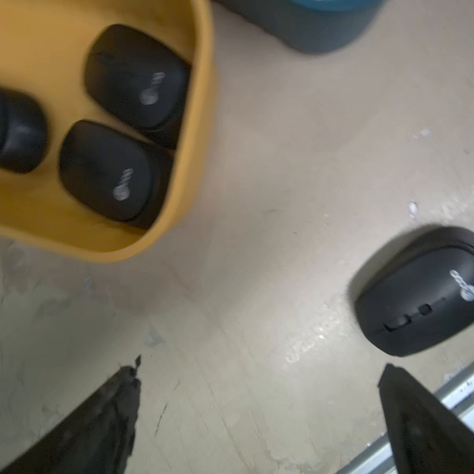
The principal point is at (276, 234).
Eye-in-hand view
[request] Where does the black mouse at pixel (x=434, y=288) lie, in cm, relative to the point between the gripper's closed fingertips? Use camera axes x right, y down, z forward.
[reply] [10.8, -1.5, 7.6]
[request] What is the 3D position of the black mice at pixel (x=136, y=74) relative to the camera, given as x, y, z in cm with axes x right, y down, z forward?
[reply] [-8.3, -9.3, 17.0]
